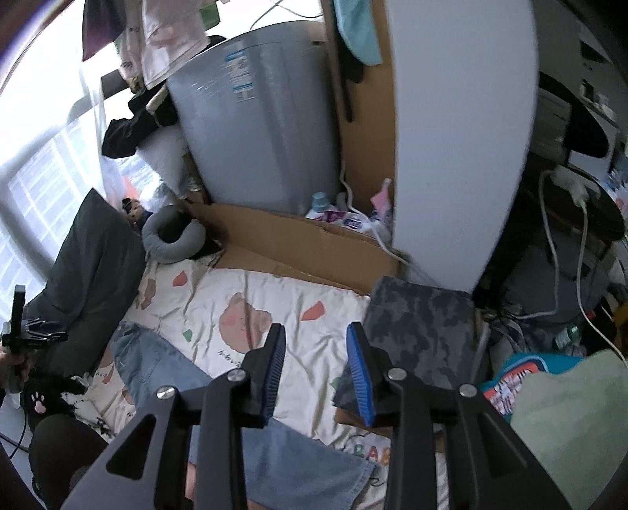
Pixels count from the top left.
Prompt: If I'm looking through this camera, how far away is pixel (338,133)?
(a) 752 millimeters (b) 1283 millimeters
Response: a

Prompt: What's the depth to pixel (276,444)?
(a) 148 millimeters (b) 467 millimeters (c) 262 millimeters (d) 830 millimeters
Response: b

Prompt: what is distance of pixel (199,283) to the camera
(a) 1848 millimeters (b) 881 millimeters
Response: b

